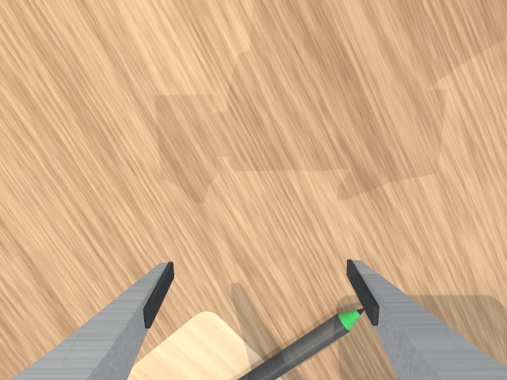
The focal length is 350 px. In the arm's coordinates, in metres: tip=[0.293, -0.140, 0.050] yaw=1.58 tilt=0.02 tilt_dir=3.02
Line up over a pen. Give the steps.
Pen: pixel (304, 347)
Where the gripper would land: (258, 221)
Gap right in the picture: about 0.022 m
Gap up in the picture: about -0.066 m
Picture right, in the arm's axes = (cos(yaw), sin(yaw)) = (cos(1.58), sin(1.58)) = (-0.009, 1.000)
Picture up, in the arm's axes = (-sin(yaw), cos(yaw)) = (-1.000, -0.009)
Move = gap right * picture right + gap up * picture up = 0.022 * (-0.009, 1.000) + (-0.066) * (-1.000, -0.009) = (0.066, 0.023) m
Goal = tip + move = (0.293, -0.140) + (0.066, 0.023) = (0.359, -0.117) m
Distance to move = sqrt(0.066^2 + 0.023^2) = 0.070 m
Lined up before moving (within 0.02 m)? 0.070 >= 0.02, so no
